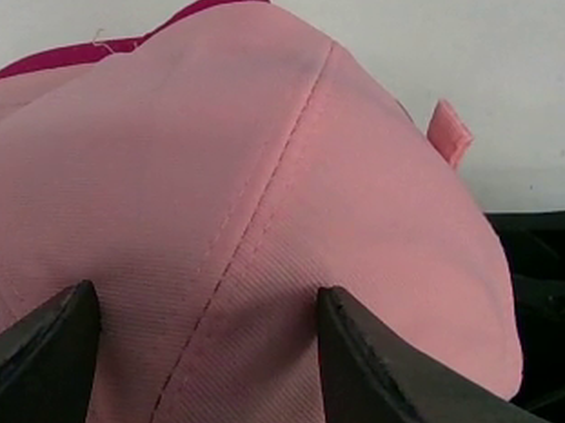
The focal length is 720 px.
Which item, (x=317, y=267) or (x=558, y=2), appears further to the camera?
(x=558, y=2)

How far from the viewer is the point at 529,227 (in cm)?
27.8

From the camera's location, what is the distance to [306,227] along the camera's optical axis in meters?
0.149

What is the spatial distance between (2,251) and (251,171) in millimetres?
56

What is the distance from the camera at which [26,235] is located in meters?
0.150

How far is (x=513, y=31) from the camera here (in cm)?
49.6

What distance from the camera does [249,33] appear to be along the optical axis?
16.8 centimetres

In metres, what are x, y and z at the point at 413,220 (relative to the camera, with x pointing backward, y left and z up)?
(-0.165, -0.029, -0.002)

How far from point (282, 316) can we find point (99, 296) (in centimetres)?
3.8

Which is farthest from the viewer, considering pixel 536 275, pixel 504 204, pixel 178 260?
pixel 504 204

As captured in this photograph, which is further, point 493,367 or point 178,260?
point 493,367

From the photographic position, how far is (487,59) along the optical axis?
48.6 centimetres

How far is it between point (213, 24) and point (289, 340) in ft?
0.254

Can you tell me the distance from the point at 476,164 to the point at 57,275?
382 millimetres

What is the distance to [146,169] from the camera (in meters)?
0.149

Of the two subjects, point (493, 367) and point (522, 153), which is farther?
point (522, 153)

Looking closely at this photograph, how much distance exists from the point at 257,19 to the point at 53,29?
0.702 ft

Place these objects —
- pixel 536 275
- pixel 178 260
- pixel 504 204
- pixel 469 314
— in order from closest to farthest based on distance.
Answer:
1. pixel 178 260
2. pixel 469 314
3. pixel 536 275
4. pixel 504 204

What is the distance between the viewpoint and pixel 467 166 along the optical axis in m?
0.480

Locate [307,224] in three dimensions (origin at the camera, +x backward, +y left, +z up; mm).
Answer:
(-149, -5, -3)

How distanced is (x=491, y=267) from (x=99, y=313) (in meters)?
0.097

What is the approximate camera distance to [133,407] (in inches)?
5.66

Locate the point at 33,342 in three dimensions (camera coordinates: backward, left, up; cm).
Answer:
(-10.5, 3.7, -2.0)
